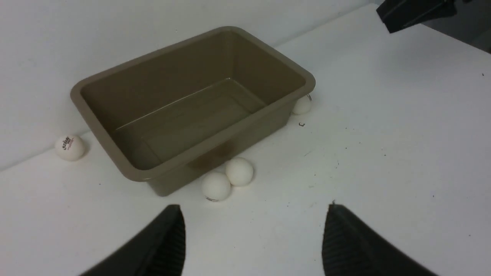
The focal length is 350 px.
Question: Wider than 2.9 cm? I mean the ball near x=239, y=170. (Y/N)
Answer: Y

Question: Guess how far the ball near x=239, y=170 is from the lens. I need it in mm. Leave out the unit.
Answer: 478

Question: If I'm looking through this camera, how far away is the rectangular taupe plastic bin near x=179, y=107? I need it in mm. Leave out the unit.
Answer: 612

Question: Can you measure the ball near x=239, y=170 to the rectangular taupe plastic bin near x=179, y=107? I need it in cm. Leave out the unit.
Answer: 19.9

